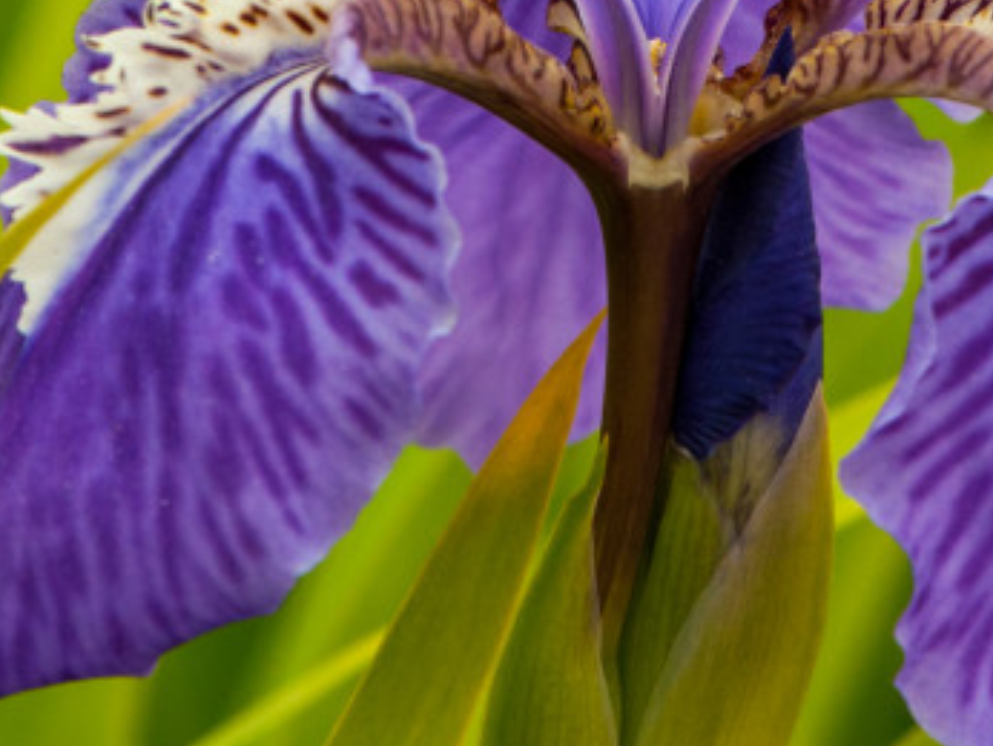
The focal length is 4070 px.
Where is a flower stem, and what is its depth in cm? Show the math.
Position in the image: (641, 371)
Opposite edges: (612, 641), (658, 193)
Span in the image = √((658 − 612)² + (641 − 193)²) = 450 px
True span ≈ 2.9 cm
Depth = focal length × true span ÷ span in the image = 4070 × 2.9 ÷ 450 = 26.2 cm
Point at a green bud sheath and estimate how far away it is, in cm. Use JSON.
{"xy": [730, 684], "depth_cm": 26.2}
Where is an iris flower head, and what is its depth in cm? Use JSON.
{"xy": [598, 170], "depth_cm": 26.9}
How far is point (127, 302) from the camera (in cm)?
25.2
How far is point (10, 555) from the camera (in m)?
0.247
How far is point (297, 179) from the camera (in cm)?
25.4
